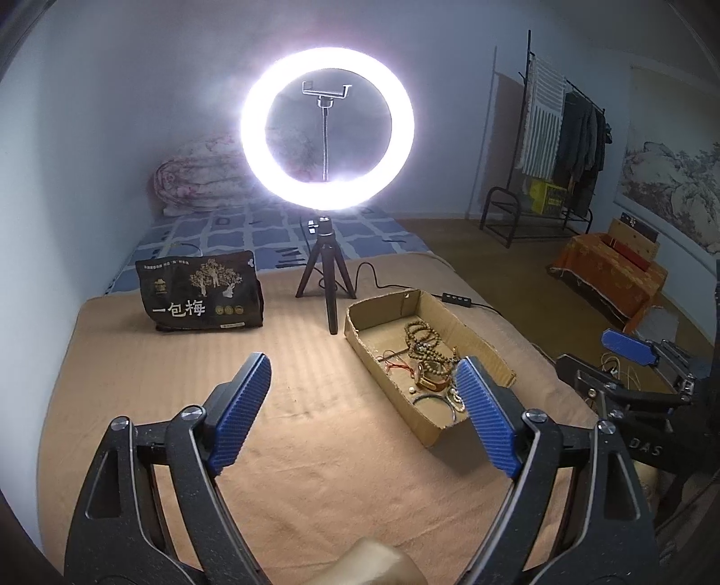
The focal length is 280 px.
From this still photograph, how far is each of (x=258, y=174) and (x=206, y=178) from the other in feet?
2.588

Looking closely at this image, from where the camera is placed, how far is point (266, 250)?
0.761m

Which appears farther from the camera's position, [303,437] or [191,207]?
[191,207]

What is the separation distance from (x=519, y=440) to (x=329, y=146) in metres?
1.716

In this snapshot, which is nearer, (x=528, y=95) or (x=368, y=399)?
(x=368, y=399)

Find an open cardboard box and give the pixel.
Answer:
(477, 333)

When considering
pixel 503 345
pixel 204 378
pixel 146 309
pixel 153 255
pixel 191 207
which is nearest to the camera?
pixel 204 378

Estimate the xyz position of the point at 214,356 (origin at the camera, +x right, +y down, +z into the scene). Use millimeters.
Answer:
(-246, 122, 408)

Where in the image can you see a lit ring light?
[327, 135]

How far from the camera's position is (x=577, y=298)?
1.287m

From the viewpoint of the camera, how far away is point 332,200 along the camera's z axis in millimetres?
422

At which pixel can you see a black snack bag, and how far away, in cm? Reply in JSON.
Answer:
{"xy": [203, 293], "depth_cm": 42.9}

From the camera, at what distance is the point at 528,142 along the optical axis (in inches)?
58.64

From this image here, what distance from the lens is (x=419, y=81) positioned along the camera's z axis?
1424 mm

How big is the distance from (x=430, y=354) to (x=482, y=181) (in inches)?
81.07

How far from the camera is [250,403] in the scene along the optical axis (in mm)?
92

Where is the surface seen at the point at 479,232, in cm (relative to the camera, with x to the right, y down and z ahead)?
(89.8, -39.3, 195.2)

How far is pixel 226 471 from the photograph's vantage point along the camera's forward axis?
25.3 cm

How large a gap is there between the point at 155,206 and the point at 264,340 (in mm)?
930

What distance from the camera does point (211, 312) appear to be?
0.442 meters
